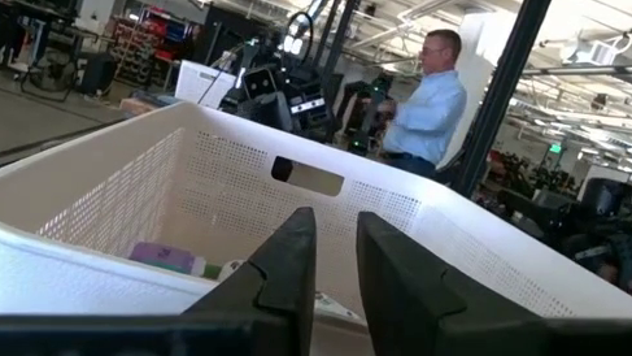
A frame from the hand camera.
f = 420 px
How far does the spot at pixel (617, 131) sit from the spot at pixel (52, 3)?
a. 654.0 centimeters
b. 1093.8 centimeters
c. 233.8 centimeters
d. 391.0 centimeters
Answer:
a.
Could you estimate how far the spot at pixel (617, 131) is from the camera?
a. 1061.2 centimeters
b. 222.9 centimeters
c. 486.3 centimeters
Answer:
c.
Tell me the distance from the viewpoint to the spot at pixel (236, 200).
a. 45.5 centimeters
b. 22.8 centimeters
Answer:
a.
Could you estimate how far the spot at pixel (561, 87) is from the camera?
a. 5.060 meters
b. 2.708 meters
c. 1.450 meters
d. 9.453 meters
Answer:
a.
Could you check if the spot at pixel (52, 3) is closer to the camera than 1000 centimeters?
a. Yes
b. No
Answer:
a.
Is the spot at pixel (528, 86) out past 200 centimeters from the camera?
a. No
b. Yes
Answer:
b.
